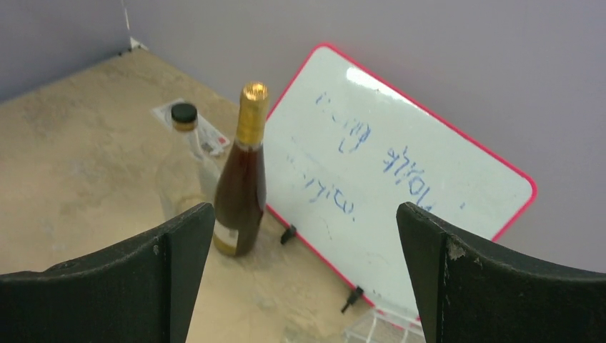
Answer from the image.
If the photo were a map with north at the top, would the gold foil cap at (255, 92) be north of the wine bottle at (241, 187)?
Yes
If this photo were flipped vertically, would the gold foil cap at (255, 92) appear on the right or left side of the gripper?
Left
